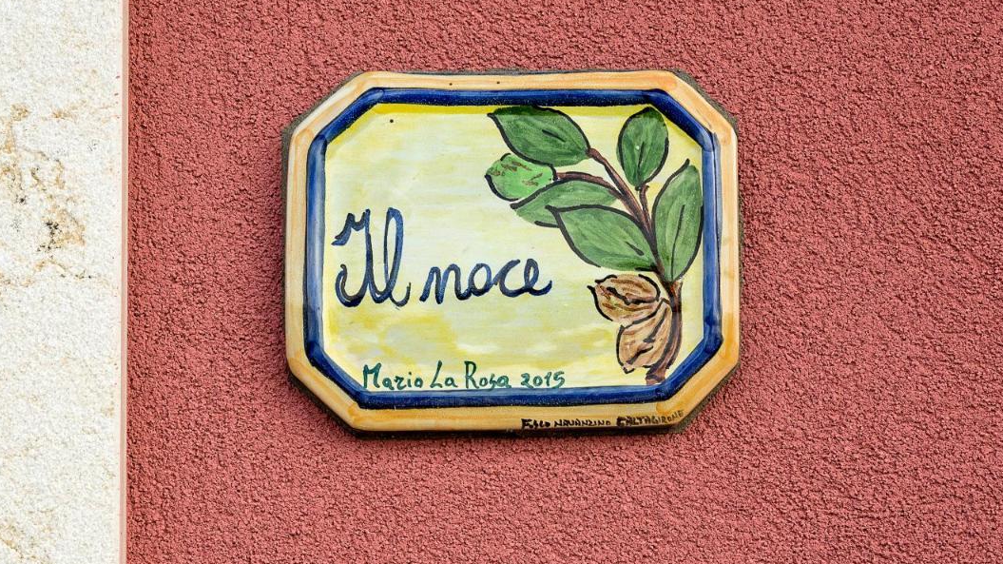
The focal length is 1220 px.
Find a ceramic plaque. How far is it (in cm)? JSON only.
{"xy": [514, 249], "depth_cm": 67.9}
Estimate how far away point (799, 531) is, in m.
0.685
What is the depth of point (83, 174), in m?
0.666
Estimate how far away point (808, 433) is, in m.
0.688
